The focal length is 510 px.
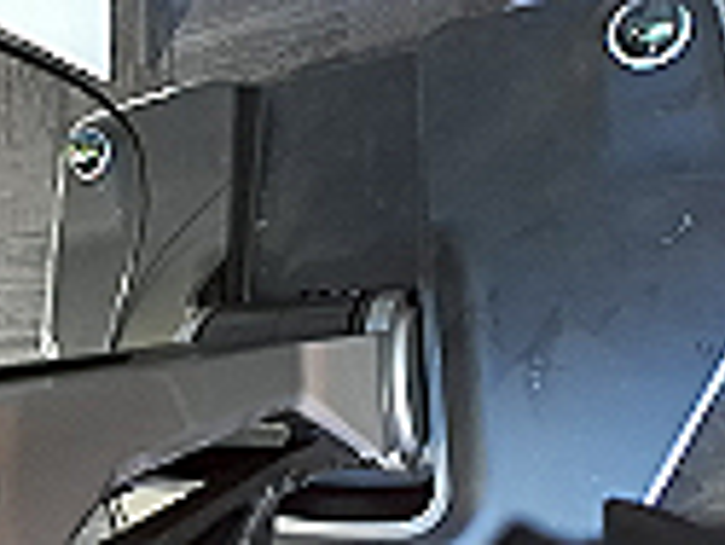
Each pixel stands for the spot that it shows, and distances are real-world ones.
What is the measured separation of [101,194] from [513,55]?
432mm

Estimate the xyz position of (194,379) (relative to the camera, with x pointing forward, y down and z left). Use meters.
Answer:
(0.183, 0.039, 0.061)

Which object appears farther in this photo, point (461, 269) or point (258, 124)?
point (258, 124)

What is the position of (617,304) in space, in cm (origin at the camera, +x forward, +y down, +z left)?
(36.5, 2.3, -18.4)

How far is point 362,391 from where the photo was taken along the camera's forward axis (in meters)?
0.293

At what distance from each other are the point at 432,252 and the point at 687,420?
0.211 meters

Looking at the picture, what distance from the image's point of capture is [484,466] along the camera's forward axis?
0.374 metres

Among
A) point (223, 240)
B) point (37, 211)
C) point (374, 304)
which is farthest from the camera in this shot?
point (37, 211)

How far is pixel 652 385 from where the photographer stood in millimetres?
350

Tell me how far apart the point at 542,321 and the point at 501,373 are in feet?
0.162

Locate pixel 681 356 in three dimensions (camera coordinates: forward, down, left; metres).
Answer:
(0.348, 0.058, -0.219)

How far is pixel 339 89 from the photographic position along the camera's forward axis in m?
0.518

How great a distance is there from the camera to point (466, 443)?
37.9cm

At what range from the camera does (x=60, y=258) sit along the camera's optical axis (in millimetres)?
547

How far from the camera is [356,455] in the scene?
29.6 centimetres

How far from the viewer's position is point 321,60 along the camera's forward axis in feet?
2.532

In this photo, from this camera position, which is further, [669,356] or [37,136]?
[37,136]

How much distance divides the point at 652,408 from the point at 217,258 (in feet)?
1.234

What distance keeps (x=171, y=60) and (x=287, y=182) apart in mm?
510

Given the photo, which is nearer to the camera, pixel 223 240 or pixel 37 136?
pixel 223 240

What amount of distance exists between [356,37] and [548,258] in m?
0.526

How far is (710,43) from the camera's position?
372mm

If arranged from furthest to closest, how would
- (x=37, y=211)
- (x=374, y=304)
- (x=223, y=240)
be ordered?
(x=37, y=211)
(x=223, y=240)
(x=374, y=304)
